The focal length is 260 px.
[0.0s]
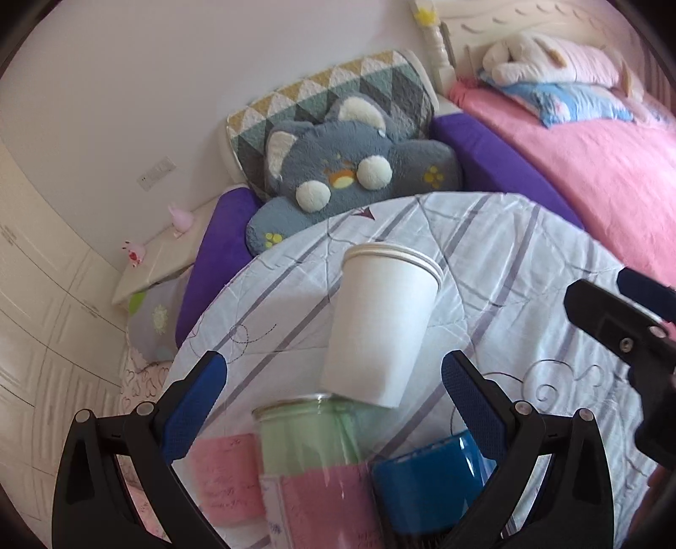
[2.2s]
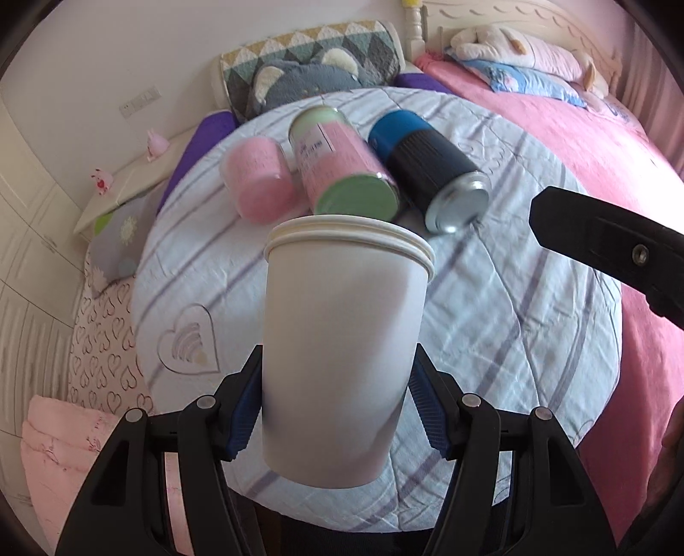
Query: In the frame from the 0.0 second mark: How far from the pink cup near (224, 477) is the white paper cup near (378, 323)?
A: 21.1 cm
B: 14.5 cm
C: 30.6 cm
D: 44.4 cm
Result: B: 14.5 cm
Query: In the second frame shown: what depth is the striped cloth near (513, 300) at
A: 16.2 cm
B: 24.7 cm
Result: A: 16.2 cm
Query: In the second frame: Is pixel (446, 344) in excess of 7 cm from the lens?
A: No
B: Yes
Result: B: Yes
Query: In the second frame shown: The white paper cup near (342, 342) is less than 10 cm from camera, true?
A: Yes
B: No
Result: A: Yes
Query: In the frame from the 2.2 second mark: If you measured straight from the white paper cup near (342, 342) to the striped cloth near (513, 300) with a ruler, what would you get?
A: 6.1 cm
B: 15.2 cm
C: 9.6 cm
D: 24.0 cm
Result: B: 15.2 cm
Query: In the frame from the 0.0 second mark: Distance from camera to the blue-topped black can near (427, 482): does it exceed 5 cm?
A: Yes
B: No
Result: A: Yes
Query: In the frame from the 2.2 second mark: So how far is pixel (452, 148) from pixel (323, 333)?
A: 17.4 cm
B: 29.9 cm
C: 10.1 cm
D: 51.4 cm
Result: A: 17.4 cm
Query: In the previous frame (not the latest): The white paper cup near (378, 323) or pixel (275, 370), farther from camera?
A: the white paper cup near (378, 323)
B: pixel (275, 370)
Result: B: pixel (275, 370)
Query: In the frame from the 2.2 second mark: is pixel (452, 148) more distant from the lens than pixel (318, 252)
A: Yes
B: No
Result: A: Yes
